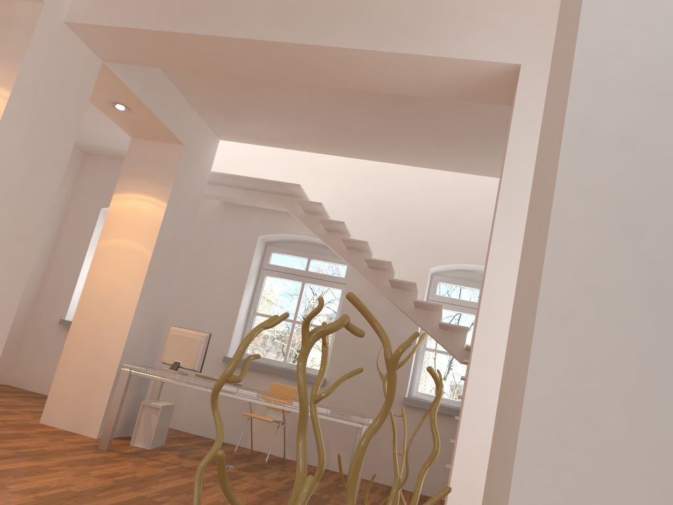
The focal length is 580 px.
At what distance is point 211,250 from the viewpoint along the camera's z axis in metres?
7.81

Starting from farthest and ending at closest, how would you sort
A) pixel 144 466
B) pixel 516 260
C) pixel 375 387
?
1. pixel 375 387
2. pixel 144 466
3. pixel 516 260

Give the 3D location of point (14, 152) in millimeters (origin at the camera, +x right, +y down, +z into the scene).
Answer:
(-2162, -668, 3908)

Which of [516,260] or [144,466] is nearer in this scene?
[516,260]

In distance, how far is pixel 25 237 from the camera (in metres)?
4.13

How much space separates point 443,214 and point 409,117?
2.36 metres

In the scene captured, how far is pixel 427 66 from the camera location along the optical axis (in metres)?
3.66

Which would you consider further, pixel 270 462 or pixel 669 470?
pixel 270 462

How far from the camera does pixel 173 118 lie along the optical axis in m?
5.76

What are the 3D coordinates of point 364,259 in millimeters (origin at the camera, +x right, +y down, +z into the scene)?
(300, 74, 6262)

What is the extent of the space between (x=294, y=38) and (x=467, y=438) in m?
2.63

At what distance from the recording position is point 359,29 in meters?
3.68

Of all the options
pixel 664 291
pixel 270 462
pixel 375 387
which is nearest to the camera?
pixel 664 291

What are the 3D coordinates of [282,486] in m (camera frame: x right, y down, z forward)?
(-0.48, 2.08, 5.19)

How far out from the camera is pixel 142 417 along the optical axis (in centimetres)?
557

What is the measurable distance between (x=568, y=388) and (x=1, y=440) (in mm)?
4911

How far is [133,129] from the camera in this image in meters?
5.94

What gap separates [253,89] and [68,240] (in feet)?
14.4

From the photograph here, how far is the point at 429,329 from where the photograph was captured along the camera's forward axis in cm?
637

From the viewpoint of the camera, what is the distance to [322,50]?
3.75 m

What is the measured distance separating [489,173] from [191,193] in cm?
319

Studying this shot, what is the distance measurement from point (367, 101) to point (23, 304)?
5.66 meters
